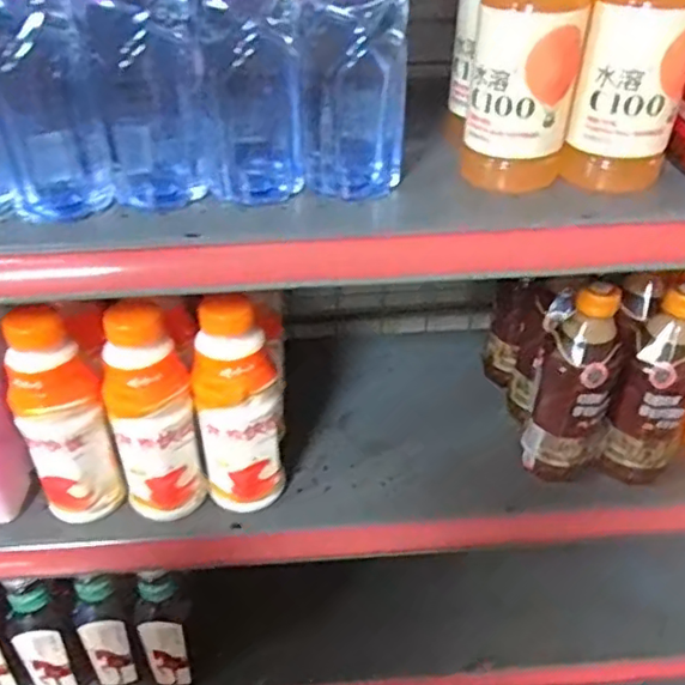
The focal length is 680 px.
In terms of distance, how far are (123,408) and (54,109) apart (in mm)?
212

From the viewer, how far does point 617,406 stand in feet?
1.915

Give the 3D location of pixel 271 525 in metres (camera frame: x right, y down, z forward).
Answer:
(-0.061, 0.157, 0.580)

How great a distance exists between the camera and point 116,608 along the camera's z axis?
0.674 meters

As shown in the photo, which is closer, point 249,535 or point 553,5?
point 553,5

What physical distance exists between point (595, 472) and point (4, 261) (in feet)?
1.676

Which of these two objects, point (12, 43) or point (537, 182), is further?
point (537, 182)

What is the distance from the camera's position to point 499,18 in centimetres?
41.3

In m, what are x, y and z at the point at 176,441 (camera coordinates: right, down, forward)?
(-0.132, 0.078, 0.535)

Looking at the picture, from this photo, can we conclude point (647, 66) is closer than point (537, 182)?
Yes

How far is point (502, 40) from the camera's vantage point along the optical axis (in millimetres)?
418

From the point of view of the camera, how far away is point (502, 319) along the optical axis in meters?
0.682

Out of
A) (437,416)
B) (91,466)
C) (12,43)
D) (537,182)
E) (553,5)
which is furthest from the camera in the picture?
(437,416)

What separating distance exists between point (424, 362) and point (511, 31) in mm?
393

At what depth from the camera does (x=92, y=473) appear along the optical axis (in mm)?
550

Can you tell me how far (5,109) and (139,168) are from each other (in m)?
0.086

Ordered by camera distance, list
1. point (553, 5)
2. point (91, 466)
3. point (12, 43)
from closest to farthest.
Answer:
point (12, 43), point (553, 5), point (91, 466)

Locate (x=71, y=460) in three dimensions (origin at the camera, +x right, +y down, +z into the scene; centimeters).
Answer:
(-21.6, 9.4, 53.1)

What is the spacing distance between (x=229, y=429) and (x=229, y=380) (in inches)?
1.75

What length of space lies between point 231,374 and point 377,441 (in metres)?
0.213

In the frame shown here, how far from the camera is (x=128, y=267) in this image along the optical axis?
1.316 feet

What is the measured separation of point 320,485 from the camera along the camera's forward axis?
61.9cm

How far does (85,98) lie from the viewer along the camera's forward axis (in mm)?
424
